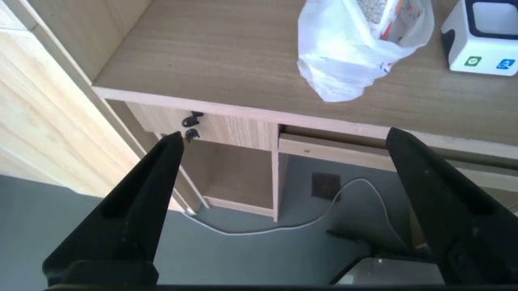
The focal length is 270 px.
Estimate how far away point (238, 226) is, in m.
1.05
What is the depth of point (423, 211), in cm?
10.3
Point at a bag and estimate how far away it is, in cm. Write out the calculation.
Pixel: (346, 59)
Endpoints: (299, 50), (414, 50)
Size in pixels = 414 - 299 = 115 px
Physical size ≈ 14.9 cm
Distance = focal length * physical size / size in pixels = 270 * 14.9 / 115 = 35.0 cm
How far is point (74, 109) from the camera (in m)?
0.50
